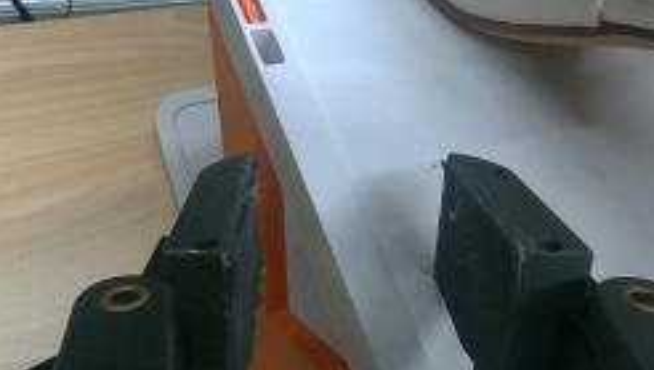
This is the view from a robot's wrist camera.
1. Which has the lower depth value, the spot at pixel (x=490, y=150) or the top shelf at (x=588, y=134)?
spot at pixel (x=490, y=150)
